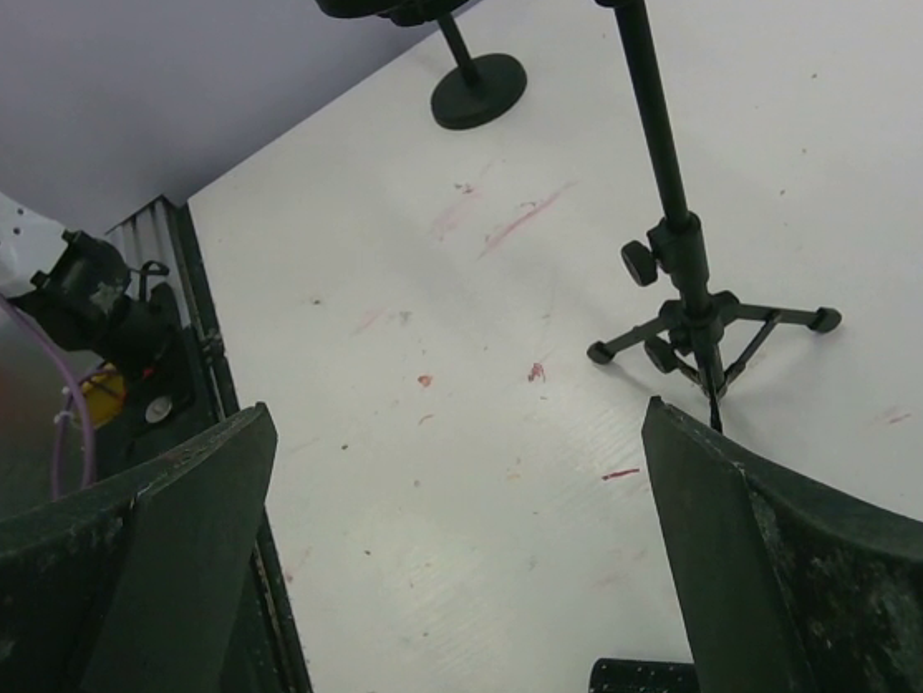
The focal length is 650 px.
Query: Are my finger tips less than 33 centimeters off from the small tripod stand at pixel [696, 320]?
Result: yes
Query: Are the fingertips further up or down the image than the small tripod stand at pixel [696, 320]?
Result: down
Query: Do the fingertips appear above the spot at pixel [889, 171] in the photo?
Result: no
